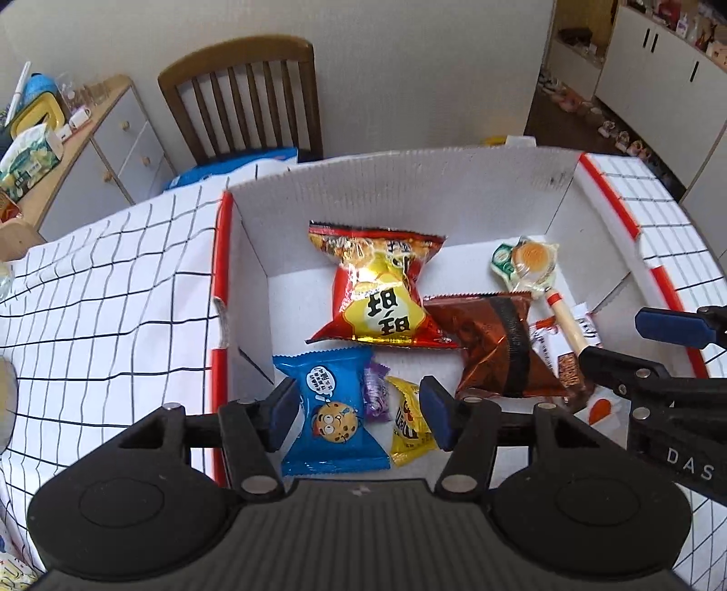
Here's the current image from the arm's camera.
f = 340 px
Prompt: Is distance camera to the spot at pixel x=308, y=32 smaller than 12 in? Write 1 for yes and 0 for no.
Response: 0

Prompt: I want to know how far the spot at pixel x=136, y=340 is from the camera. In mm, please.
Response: Roughly 266 mm.

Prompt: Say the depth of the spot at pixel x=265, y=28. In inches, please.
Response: Roughly 25.6 in.

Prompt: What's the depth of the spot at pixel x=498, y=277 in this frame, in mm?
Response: Roughly 281 mm.

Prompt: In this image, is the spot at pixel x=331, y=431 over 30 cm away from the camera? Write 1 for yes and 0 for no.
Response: 0

